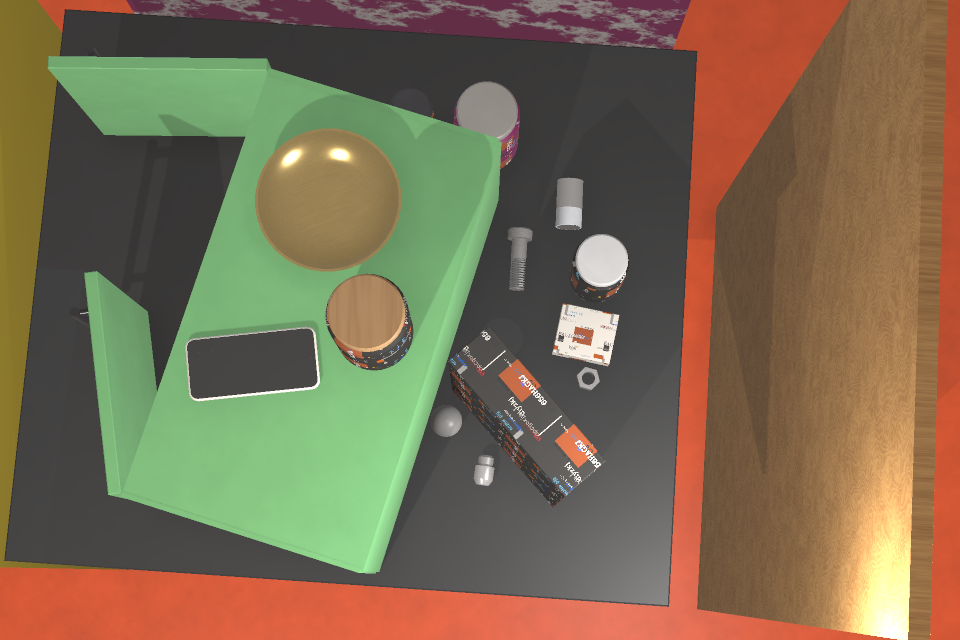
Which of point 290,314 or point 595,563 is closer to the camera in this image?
point 290,314

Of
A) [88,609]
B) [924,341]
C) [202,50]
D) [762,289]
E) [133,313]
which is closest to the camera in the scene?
[924,341]

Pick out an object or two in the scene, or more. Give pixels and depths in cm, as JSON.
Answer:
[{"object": "box", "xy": [585, 334], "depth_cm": 210.7}, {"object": "ball", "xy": [446, 420], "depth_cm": 207.7}]

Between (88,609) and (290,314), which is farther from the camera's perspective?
(88,609)

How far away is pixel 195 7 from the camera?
102.19 inches

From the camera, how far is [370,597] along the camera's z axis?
300.9 cm

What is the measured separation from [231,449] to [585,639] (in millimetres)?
1336

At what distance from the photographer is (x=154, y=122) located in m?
2.106

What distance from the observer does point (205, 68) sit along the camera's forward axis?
1883 millimetres

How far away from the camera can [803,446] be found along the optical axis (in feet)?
6.879

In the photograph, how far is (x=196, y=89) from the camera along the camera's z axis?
6.430 ft

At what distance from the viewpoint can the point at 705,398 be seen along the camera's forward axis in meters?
3.063

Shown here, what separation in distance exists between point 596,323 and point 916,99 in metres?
0.592

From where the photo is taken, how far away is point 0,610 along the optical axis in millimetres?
3006

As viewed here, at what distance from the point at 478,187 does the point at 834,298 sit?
0.445 m

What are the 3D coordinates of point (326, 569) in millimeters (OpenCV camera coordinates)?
(-190, 310, 2089)

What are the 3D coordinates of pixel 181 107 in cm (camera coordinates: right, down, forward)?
(-36.1, -25.7, 203.6)

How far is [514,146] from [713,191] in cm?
108.4
